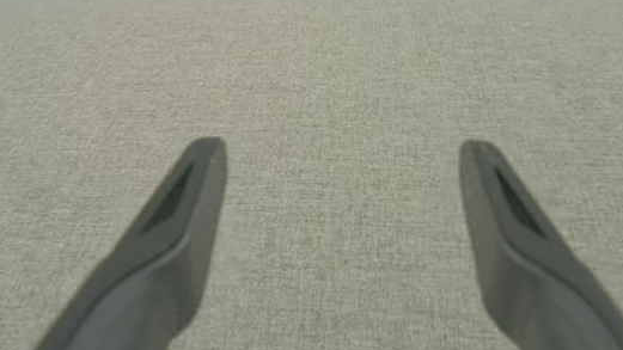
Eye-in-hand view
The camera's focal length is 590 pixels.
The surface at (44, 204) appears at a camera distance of 9.2 in.
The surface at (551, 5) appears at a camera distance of 13.5 in.
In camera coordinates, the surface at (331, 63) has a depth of 11.6 in.
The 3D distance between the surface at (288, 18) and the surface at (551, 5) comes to 6.3 in.
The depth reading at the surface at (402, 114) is 10.2 in.
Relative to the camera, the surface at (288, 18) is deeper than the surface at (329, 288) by 5.7 in.
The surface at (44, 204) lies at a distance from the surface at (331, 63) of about 5.8 in.
